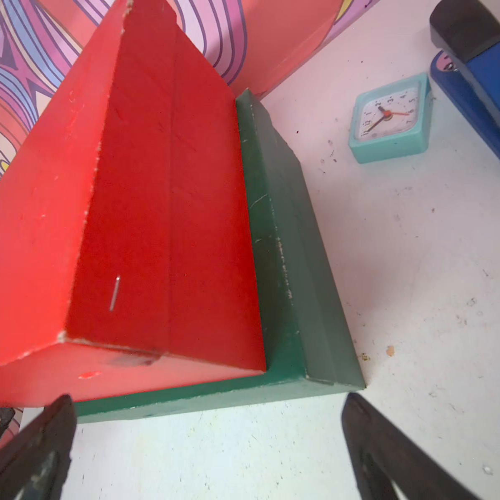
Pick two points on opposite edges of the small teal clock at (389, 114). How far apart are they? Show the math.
Actual size ≈ 7.0 cm
Edges: (384, 86), (397, 156)
Size in pixels = sqrt((397 - 384)^2 + (156 - 86)^2) = 71 px
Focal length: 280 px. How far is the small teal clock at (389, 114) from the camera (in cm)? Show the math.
Distance = focal length * actual size / size in pixels = 280 * 7.0 / 71 = 27.6 cm
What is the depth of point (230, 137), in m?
0.223
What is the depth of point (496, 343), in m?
0.188
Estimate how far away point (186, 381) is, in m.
0.177
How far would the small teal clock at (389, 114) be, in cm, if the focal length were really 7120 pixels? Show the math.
Distance = focal length * actual size / size in pixels = 7120 * 7.0 / 71 = 702.0 cm
